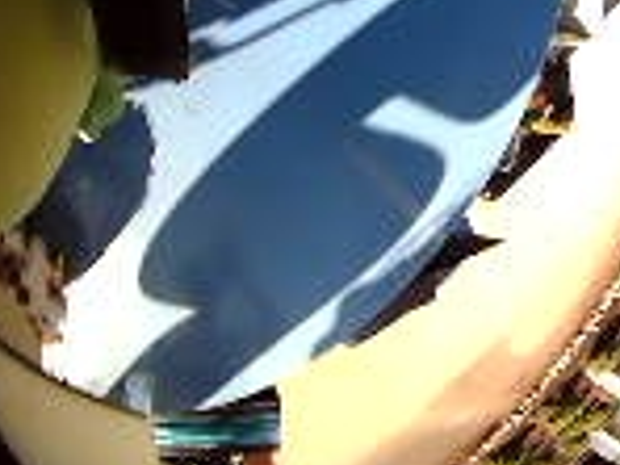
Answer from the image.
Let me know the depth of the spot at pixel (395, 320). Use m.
Roughly 0.872 metres from the viewpoint.

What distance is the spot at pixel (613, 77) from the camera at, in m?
Looks like 1.221 metres.

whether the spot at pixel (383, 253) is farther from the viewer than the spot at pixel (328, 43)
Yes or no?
yes

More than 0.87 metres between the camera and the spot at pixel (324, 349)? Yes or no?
no

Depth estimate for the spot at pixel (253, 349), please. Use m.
The spot at pixel (253, 349) sits about 0.352 metres away.

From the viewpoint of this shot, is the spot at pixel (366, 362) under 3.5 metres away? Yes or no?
yes

